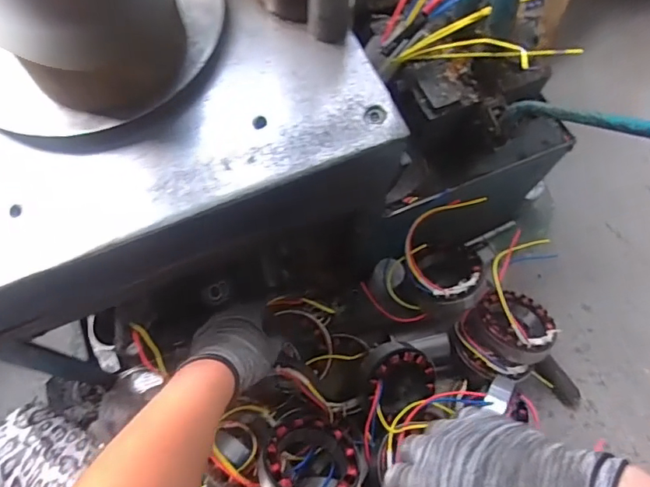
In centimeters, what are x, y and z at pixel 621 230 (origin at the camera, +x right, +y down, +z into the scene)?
(52.0, -2.2, 90.3)

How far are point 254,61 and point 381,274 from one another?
0.357 meters

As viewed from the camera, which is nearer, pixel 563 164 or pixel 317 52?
pixel 317 52

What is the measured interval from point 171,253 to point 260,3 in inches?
10.99

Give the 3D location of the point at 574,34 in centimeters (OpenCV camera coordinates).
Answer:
(52.9, -44.6, 109.0)

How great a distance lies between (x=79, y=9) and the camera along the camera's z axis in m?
0.340

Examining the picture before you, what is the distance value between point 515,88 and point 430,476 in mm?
435

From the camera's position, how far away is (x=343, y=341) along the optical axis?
0.755 meters

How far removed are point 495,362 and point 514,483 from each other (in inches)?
17.11

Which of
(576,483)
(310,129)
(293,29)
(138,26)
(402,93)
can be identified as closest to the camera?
(576,483)

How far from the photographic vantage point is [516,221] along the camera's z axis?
0.899m

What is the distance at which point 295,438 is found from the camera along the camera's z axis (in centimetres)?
58.1

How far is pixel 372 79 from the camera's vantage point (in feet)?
1.507

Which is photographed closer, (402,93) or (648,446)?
(402,93)

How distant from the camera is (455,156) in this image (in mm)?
627

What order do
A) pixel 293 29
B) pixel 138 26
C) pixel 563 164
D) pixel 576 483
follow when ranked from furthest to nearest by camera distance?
1. pixel 563 164
2. pixel 293 29
3. pixel 138 26
4. pixel 576 483

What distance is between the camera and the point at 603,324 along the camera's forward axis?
833 mm

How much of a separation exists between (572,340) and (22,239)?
820mm

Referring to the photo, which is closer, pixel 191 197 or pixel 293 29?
pixel 191 197

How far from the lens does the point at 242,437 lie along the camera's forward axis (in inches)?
25.12

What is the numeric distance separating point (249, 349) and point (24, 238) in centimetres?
25.8

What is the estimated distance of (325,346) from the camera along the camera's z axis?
2.341 feet

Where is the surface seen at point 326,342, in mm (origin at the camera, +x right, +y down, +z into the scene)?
(1, 147, 716)
